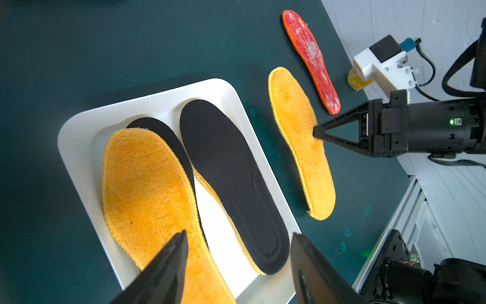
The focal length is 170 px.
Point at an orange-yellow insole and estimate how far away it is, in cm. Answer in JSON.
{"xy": [147, 189], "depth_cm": 17.1}
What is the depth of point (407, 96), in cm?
18.9
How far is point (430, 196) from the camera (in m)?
0.482
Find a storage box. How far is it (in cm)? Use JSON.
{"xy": [79, 147], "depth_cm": 15.7}
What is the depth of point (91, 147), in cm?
17.0
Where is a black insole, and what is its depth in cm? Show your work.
Pixel: (225, 171)
Edge pixels: (189, 102), (284, 263)
Span in the image = √((284 − 189)² + (263 − 102)²) = 187 px
True span ≈ 23.2 cm
Depth = focal length × true span ÷ span in the image = 170 × 23.2 ÷ 187 = 21.1 cm
